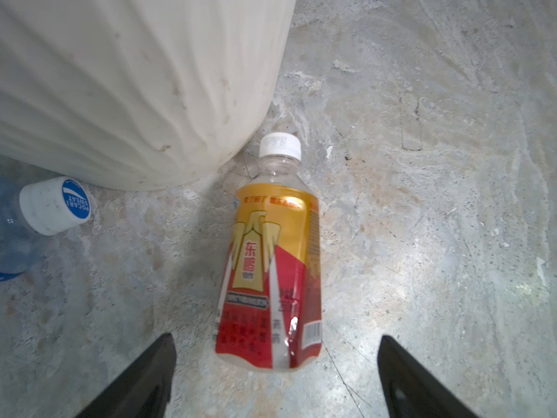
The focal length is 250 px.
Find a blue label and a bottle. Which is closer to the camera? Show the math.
Blue label: at (72, 192), depth ≈ 15.7 cm
Bottle: at (270, 324), depth ≈ 12.6 cm
Compare the depths: 12.6 < 15.7
Closer: bottle
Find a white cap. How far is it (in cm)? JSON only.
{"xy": [55, 208], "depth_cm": 14.4}
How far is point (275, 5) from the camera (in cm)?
10.2
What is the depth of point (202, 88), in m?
0.10
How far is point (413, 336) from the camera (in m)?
0.19
